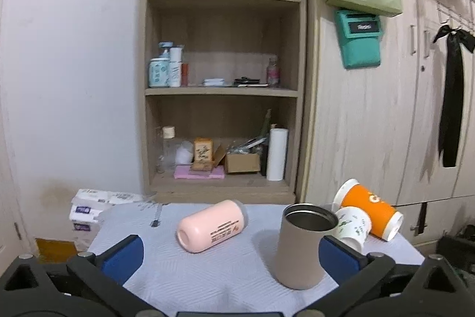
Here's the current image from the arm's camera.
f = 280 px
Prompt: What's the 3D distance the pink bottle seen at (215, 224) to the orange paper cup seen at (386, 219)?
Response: 12.3 inches

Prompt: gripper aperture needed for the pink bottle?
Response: 2.3 inches

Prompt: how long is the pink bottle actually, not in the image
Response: 4.8 inches

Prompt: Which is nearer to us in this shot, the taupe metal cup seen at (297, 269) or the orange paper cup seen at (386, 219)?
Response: the taupe metal cup

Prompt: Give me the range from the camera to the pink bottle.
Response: 16.7 inches

